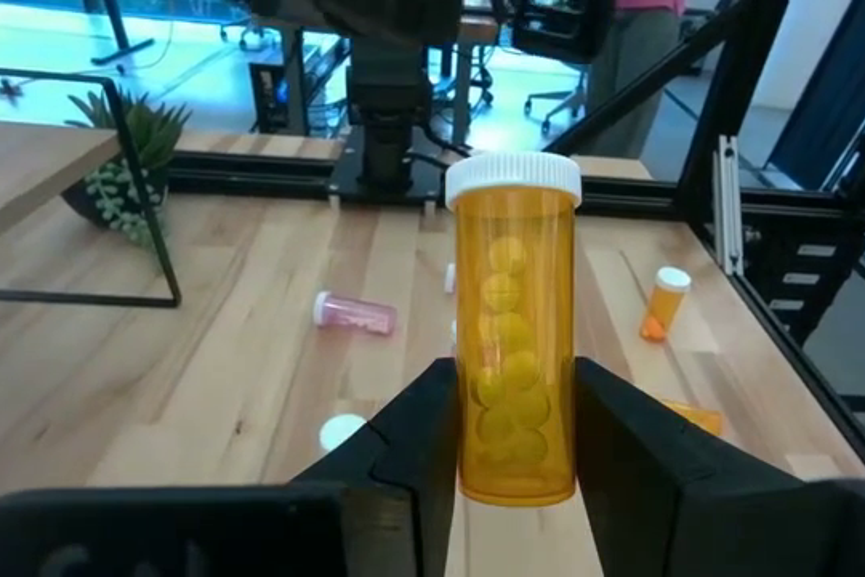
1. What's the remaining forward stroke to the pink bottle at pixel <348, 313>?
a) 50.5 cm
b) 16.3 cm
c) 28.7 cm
c
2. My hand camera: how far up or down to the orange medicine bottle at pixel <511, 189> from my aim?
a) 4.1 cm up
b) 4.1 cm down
a
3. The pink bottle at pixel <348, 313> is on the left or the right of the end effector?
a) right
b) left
b
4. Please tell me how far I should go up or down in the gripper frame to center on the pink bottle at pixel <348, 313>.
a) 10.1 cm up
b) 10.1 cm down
b
